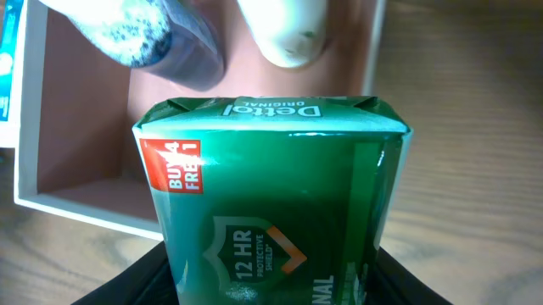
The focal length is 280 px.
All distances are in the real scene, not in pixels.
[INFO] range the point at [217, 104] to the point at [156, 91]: 20.1cm.
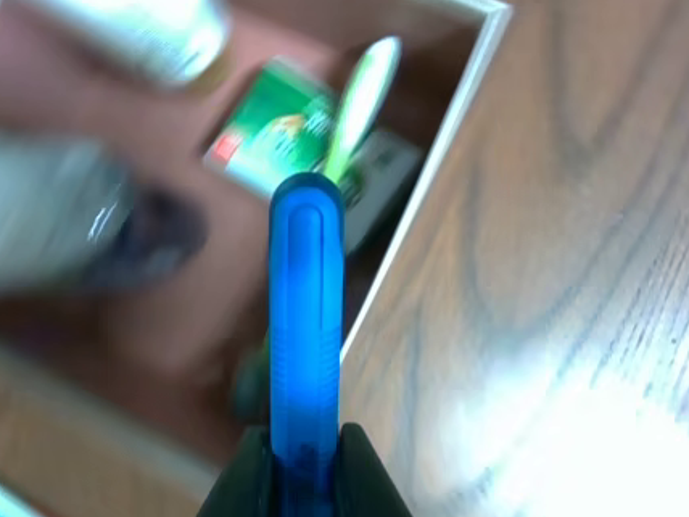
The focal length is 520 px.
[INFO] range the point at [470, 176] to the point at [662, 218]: 9.2cm.
